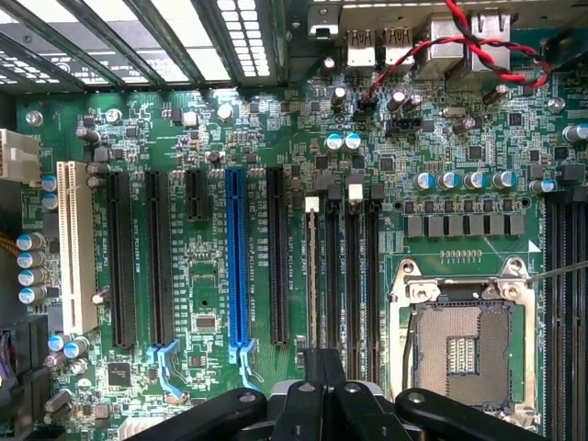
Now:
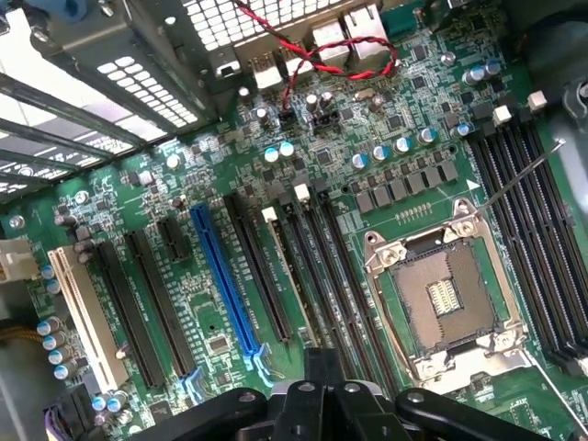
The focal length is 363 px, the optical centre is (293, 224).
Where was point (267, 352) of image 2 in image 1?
[255, 349]
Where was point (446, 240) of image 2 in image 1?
[485, 296]
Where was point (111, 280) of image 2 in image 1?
[115, 216]
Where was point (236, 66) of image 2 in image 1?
[334, 31]
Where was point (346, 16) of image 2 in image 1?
[474, 18]
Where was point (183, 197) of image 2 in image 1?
[222, 153]
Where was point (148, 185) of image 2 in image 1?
[189, 127]
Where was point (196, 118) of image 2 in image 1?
[268, 73]
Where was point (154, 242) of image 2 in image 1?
[175, 191]
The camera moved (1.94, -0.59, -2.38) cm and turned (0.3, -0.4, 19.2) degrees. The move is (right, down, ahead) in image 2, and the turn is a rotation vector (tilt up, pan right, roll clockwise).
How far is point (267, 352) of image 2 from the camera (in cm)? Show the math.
In image 1: (255, 349)
Lens distortion: small
Without the rotation = (255, 349) rotated by (-0.3, 0.4, -19.2) degrees = (301, 356)
Parallax in x = 301 - 267 = 34 px
Pixels from centre = 301 - 293 = 8 px
Depth = (focal length * move right - pixels from centre * move ahead) / parallax = (363 * 1.94 - 8 * (-2.38)) / 34 = (704.22 - (-19.04)) / 34 = 723.26 / 34 = 21.3 cm
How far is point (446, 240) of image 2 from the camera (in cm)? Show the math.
In image 1: (485, 296)
Lens distortion: small
Without the rotation = (485, 296) rotated by (-0.3, 0.4, -19.2) degrees = (502, 230)
Parallax in x = 502 - 446 = 56 px
Pixels from centre = 502 - 293 = 209 px
Depth = (focal length * move right - pixels from centre * move ahead) / parallax = (363 * 1.94 - 209 * (-2.38)) / 56 = (704.22 - (-497.42)) / 56 = 1201.64 / 56 = 21.5 cm
